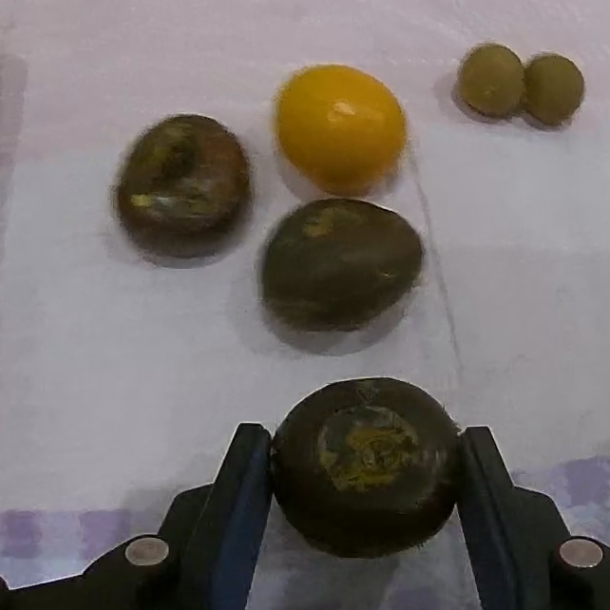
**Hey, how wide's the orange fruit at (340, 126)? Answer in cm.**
around 3.5 cm

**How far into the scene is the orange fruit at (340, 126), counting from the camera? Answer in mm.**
around 154 mm

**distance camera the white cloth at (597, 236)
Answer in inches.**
around 7.1 in

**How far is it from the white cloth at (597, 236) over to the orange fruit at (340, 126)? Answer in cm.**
around 9.1 cm

